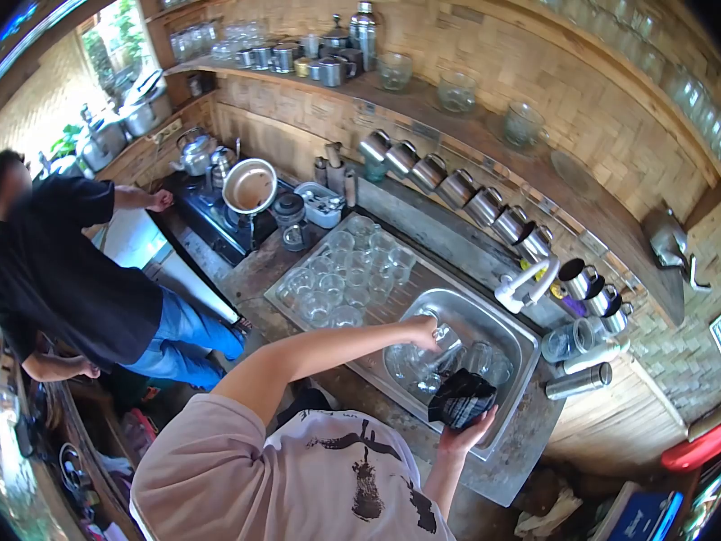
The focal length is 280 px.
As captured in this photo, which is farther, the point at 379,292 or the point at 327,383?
the point at 379,292

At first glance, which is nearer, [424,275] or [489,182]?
[489,182]

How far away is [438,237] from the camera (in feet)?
2.62

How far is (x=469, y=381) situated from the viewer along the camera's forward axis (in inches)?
19.92

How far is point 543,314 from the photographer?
27.08 inches

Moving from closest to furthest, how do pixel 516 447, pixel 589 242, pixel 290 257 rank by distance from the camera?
pixel 589 242, pixel 516 447, pixel 290 257

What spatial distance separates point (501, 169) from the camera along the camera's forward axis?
1.450 ft

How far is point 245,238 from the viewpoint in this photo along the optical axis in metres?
0.89

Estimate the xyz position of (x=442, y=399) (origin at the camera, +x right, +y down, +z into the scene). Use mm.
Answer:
(166, 258, 496)

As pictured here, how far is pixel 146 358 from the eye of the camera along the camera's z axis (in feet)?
2.30

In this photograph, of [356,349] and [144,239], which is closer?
[356,349]

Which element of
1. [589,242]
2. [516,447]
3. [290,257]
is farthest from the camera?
[290,257]

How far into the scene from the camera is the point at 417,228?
0.83 metres

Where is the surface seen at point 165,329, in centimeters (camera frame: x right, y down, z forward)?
(-64.9, 19.1, 74.1)

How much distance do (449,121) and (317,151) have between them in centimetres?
60.5

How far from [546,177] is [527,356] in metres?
0.52

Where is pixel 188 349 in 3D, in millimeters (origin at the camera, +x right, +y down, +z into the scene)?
(-829, 377, 1114)

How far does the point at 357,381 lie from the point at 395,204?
1.724ft

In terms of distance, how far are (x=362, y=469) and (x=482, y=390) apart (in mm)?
324

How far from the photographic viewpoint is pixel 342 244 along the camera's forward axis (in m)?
0.84

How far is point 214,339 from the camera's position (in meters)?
1.14

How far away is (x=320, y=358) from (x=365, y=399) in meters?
0.28

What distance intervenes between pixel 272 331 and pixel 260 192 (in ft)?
1.77
